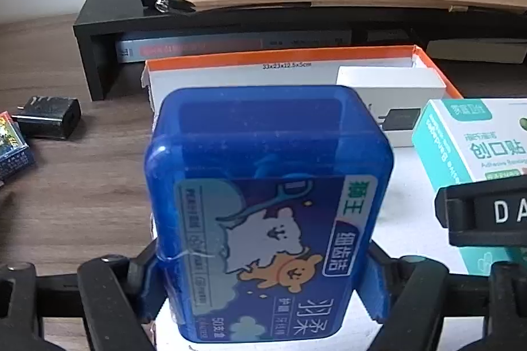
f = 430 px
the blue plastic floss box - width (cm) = 5.4
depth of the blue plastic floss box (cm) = 9.3
